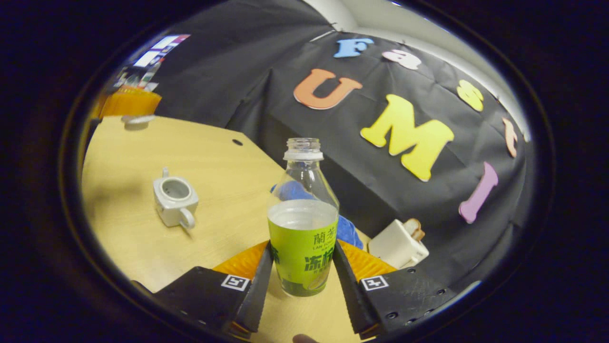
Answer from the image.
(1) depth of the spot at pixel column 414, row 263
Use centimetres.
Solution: 30.4
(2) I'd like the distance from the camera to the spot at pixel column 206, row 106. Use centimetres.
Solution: 70.1
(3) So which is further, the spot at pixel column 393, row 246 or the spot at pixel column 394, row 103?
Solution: spot at pixel column 394, row 103
